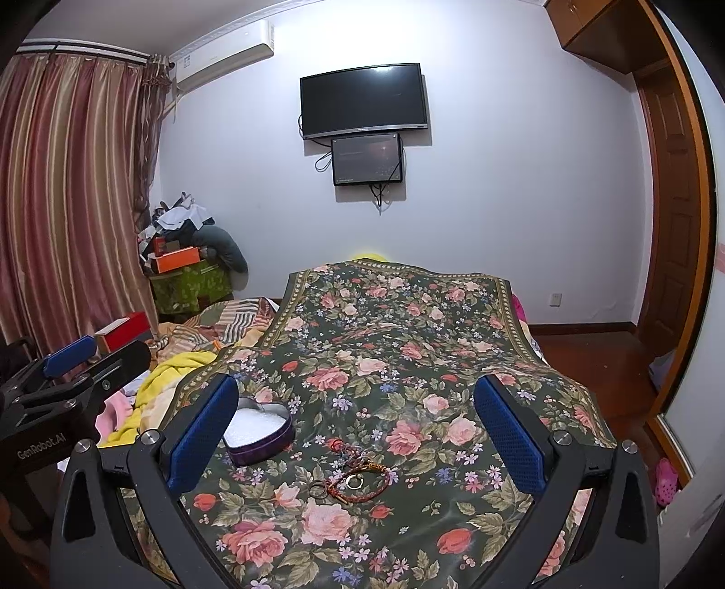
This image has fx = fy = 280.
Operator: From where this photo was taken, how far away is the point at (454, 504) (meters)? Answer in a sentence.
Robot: It's 0.19 meters away.
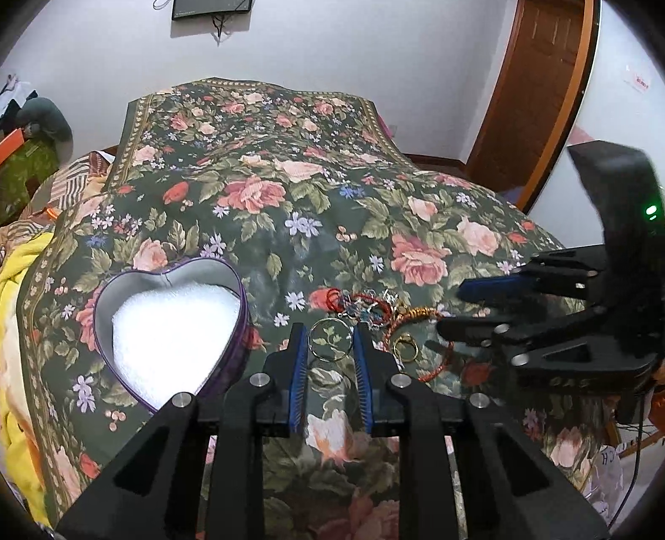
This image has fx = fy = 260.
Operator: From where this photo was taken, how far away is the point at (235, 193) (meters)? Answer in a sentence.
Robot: It's 0.21 meters away.
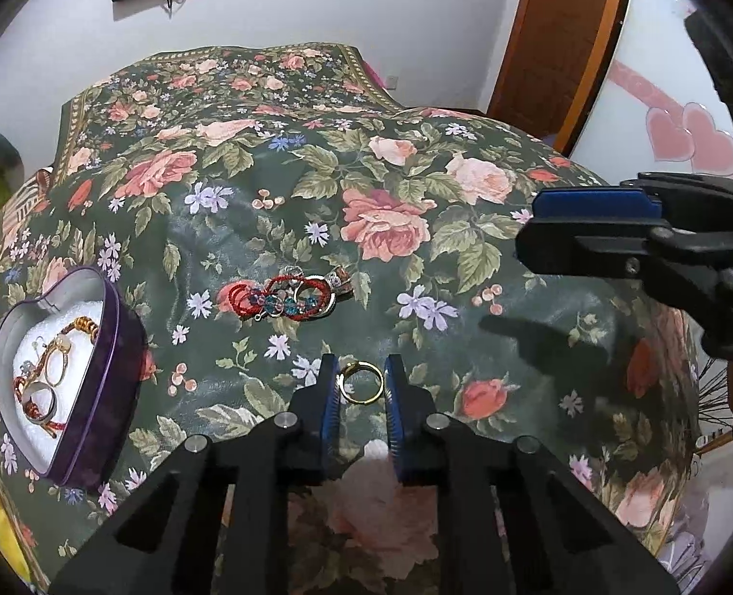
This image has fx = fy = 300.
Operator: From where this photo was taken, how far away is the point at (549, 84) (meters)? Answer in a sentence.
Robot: It's 1.20 meters away.
